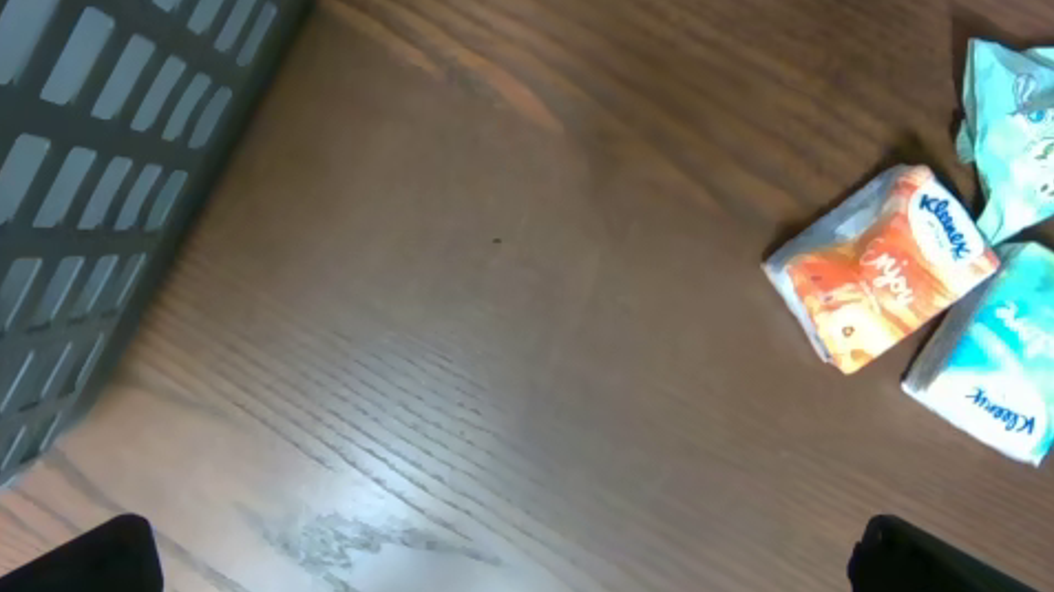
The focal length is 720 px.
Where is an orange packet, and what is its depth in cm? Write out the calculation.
Position in the image: (893, 257)
Edges: (801, 321), (961, 207)
Apparent size = √((961 - 801)² + (321 - 207)²) = 196 px
Physical size ≈ 7.4 cm
Depth = focal length · physical size / apparent size = 720 · 7.4 / 196 = 27.2 cm
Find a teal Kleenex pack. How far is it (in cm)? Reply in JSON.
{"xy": [1019, 350], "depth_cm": 27.2}
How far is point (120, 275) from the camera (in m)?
0.268
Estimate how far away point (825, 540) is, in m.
0.309
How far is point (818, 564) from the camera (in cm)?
31.0
